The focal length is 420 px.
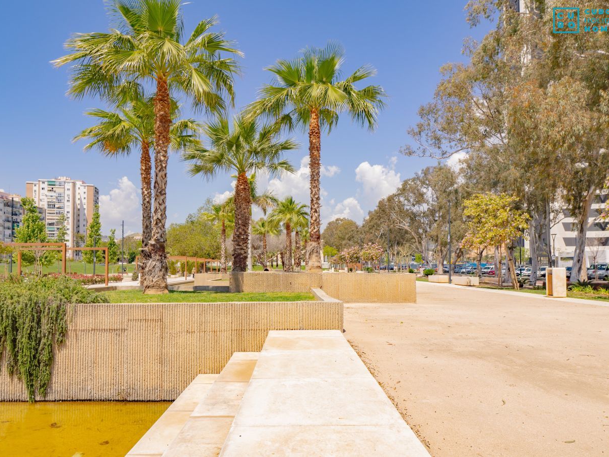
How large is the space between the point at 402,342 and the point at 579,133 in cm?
1640

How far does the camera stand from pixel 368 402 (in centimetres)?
331

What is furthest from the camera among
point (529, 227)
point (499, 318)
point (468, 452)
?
point (529, 227)

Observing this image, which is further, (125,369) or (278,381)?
(125,369)

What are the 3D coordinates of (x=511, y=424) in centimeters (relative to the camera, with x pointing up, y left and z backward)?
(-177, -187, -386)

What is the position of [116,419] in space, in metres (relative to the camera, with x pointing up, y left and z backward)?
(-2.63, 2.59, -5.76)

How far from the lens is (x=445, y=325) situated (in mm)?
9407

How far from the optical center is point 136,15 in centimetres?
1162

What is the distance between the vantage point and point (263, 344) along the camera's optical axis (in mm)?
6519

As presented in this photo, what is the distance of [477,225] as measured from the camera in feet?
87.6

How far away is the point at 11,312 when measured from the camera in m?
6.27

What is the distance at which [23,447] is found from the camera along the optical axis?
489 cm

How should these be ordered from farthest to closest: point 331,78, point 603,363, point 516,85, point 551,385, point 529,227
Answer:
1. point 529,227
2. point 516,85
3. point 331,78
4. point 603,363
5. point 551,385

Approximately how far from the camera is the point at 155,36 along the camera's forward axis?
1107 centimetres

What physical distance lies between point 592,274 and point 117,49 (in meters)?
44.1

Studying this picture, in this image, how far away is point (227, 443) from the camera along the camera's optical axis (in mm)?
2580

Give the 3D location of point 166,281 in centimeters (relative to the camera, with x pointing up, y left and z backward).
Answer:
(-140, 370, -1119)

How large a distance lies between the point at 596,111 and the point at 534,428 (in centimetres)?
1980

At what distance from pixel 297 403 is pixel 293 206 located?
3671 cm

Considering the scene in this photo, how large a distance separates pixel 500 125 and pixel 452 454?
28.3 meters

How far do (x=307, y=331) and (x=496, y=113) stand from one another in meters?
26.4

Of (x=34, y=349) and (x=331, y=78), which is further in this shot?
(x=331, y=78)

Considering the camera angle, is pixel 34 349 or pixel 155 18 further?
pixel 155 18
